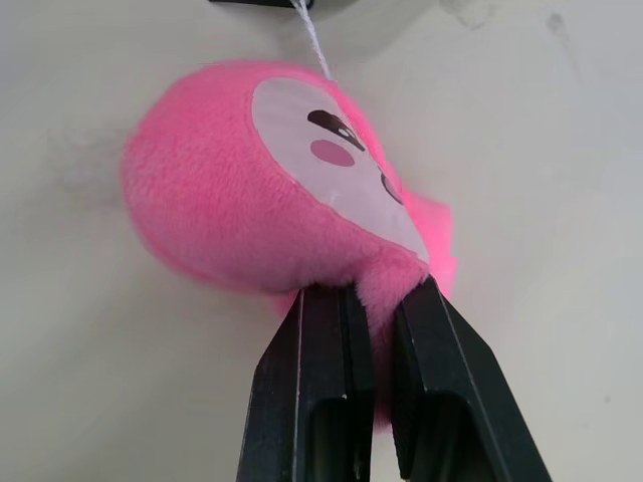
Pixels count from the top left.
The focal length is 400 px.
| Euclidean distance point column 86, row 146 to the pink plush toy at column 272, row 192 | 3.3 inches |
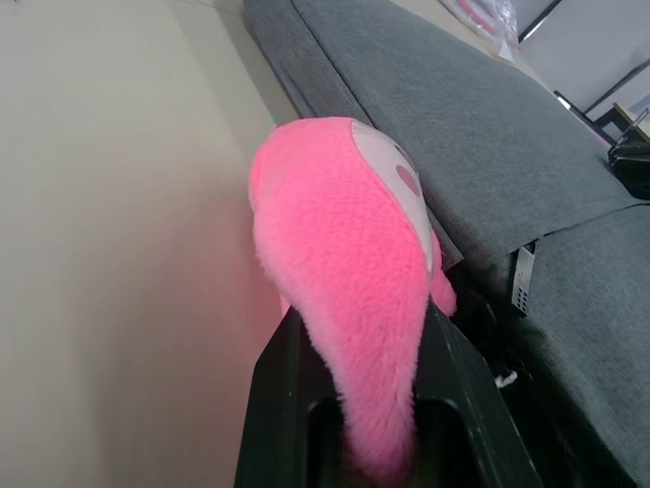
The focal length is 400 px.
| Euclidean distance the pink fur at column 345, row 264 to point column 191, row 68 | 6.8 inches |
